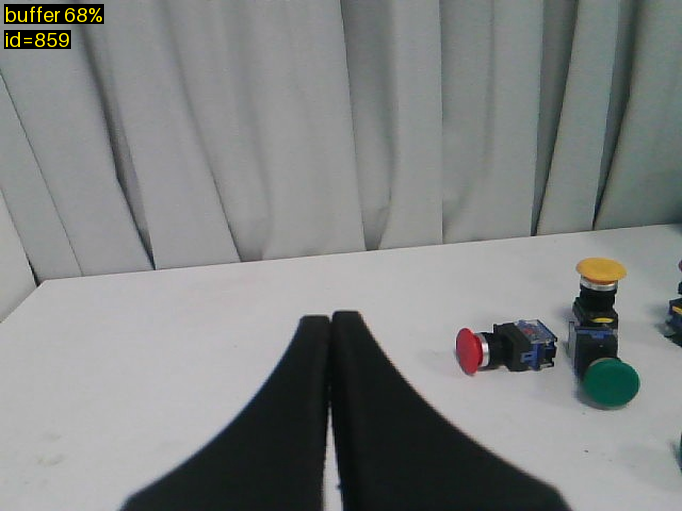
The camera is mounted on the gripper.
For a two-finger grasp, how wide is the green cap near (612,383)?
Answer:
1.5 inches.
